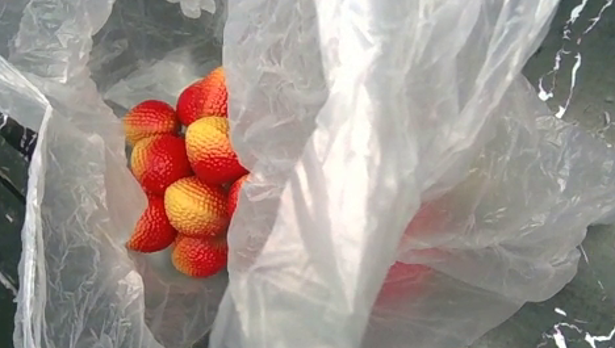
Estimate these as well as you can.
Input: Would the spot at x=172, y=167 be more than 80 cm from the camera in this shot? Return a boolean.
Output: False
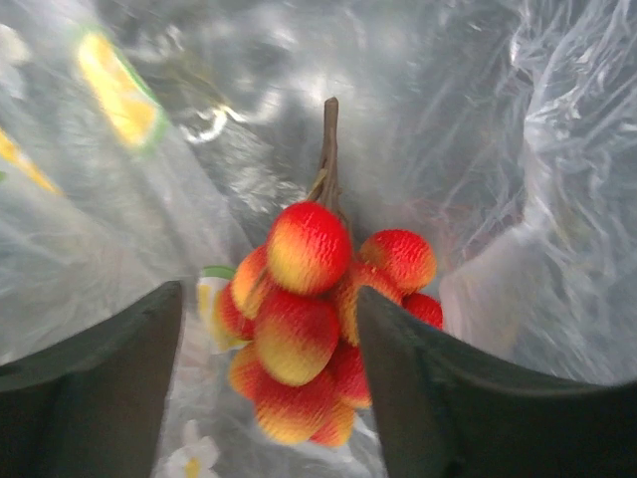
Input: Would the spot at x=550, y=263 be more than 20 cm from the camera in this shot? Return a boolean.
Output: True
